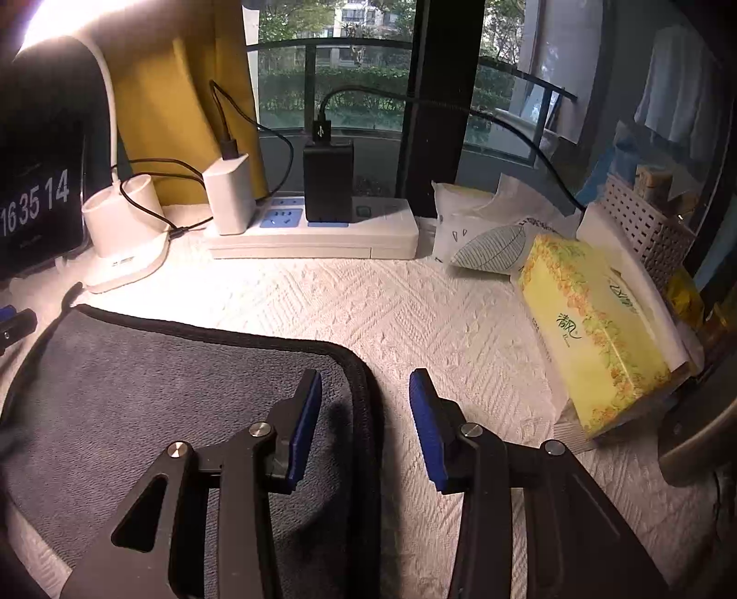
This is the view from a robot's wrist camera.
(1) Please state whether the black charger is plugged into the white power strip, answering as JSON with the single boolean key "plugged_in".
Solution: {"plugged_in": true}
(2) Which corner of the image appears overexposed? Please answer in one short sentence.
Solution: The upper left corner appears overexposed.
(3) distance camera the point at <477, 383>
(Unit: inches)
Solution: 6.4
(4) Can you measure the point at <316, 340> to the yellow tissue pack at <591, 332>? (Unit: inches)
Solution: 6.0
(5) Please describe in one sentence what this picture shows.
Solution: The picture shows black gripper jaws with blue pads above a table by a window, with a grey mat, a power strip, a digital clock display and tissue packs on a white textured cloth.
